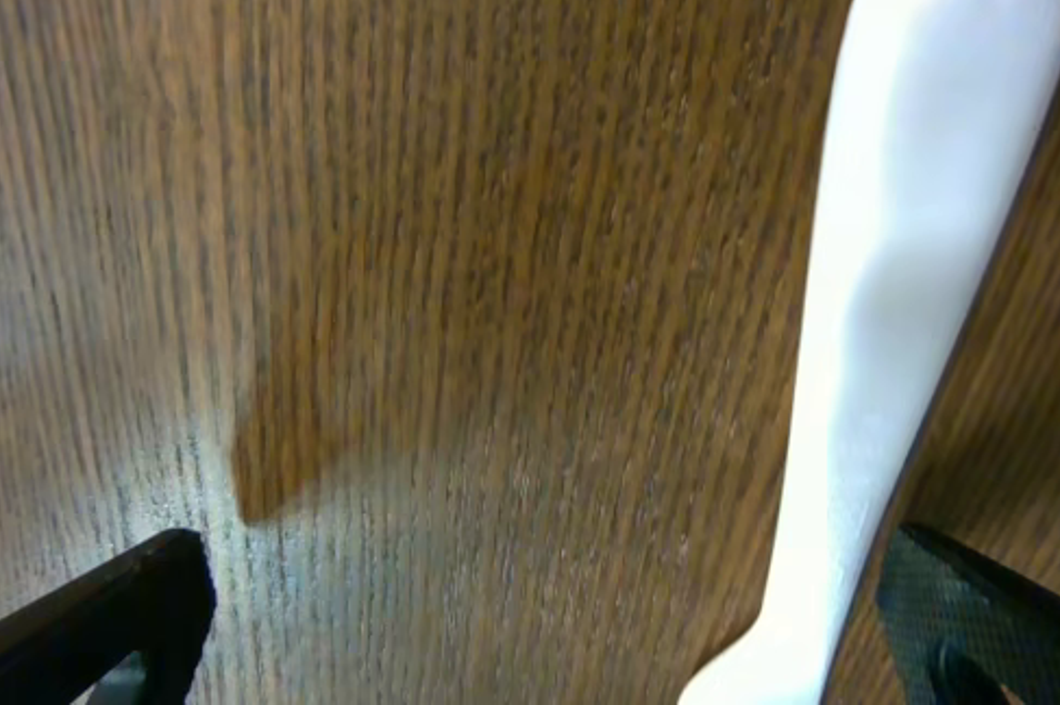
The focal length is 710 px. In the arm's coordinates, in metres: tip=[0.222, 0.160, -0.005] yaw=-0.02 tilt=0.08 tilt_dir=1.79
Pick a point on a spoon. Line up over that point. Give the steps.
Spoon: pixel (967, 1)
Spot straight below the gripper: (544, 530)
Error right in the image ≈ 0.041 m
Error up in the image ≈ 0.070 m
Image right, in the arm's axes = (cos(yaw), sin(yaw)) = (cos(-0.02), sin(-0.02)) = (1.000, -0.020)
Image up, in the arm's axes = (-sin(yaw), cos(yaw)) = (0.020, 1.000)
Move = error right * image right + error up * image up = 0.041 * (1.000, -0.020) + 0.070 * (0.020, 1.000) = (0.042, 0.069) m
New position = tip + move = (0.222, 0.160) + (0.042, 0.069) = (0.264, 0.229) m
Length of the move = sqrt(0.042^2 + 0.069^2) = 0.081 m
Lined up before the move (within 0.02 m)? 0.081 >= 0.02, so no
